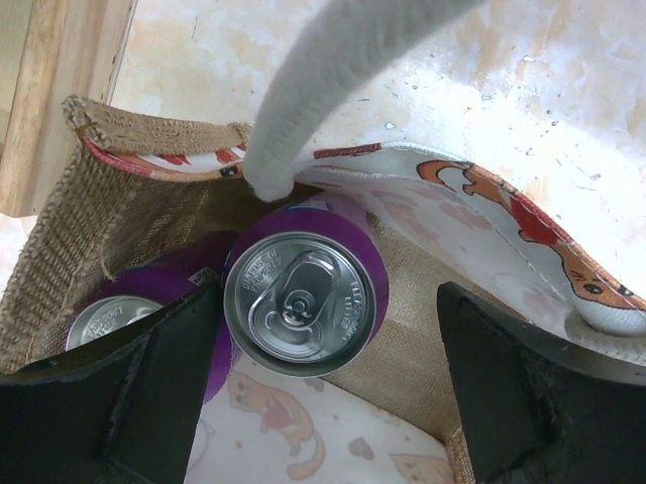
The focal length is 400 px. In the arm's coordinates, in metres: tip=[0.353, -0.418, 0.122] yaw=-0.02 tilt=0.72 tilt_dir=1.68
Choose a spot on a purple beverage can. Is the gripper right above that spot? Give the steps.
Purple beverage can: at (306, 276)
Where the gripper would land: (330, 293)
Error right in the image ≈ -0.006 m
Error up in the image ≈ 0.011 m
Image right, in the arm's axes = (cos(yaw), sin(yaw)) = (cos(-0.02), sin(-0.02)) = (1.000, -0.020)
Image up, in the arm's axes = (-sin(yaw), cos(yaw)) = (0.020, 1.000)
Move = error right * image right + error up * image up = -0.006 * (1.000, -0.020) + 0.011 * (0.020, 1.000) = (-0.006, 0.011) m
New position = tip + move = (0.353, -0.418) + (-0.006, 0.011) = (0.347, -0.407) m
Distance to move = sqrt((-0.006)^2 + 0.011^2) = 0.013 m
Lined up (within 0.02 m)? 0.013 < 0.02, so yes
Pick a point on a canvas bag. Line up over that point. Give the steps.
Canvas bag: at (55, 277)
Where the gripper would land: (330, 293)
Error right in the image ≈ -0.080 m
Error up in the image ≈ 0.013 m
Image right, in the arm's axes = (cos(yaw), sin(yaw)) = (cos(-0.02), sin(-0.02)) = (1.000, -0.020)
Image up, in the arm's axes = (-sin(yaw), cos(yaw)) = (0.020, 1.000)
Move = error right * image right + error up * image up = -0.080 * (1.000, -0.020) + 0.013 * (0.020, 1.000) = (-0.080, 0.015) m
New position = tip + move = (0.353, -0.418) + (-0.080, 0.015) = (0.273, -0.403) m
Distance to move = sqrt((-0.080)^2 + 0.015^2) = 0.081 m
Already lined up (within 0.02 m)? 0.081 >= 0.02, so no
